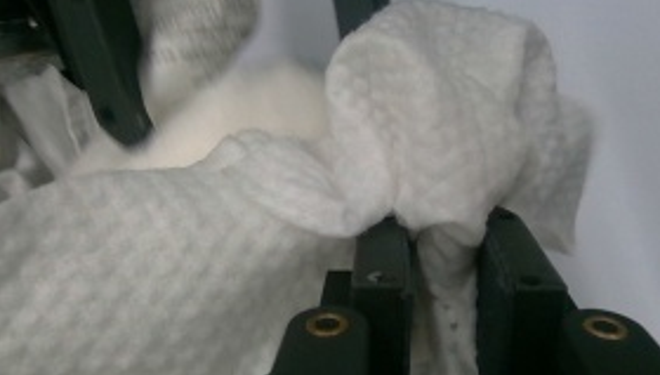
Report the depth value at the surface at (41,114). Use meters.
0.362 meters
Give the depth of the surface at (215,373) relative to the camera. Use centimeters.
10.1 centimeters
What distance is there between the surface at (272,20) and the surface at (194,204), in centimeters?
25.6 centimeters
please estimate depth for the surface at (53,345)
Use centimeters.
9.2 centimeters
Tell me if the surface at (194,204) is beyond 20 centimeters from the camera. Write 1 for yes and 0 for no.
0
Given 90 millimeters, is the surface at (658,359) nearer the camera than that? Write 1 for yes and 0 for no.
1
